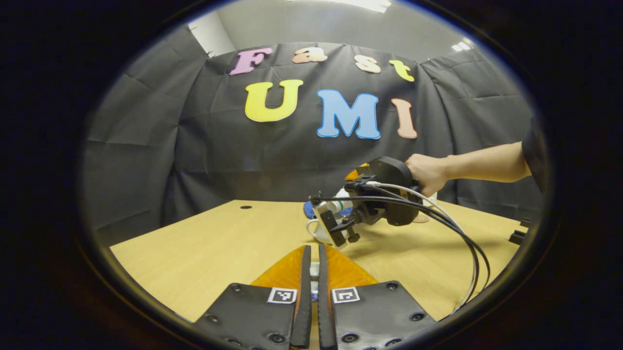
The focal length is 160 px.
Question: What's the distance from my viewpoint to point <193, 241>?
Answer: about 287 mm

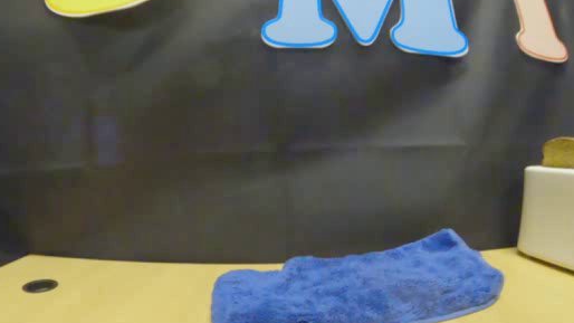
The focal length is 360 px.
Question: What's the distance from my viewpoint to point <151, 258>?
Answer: about 570 mm

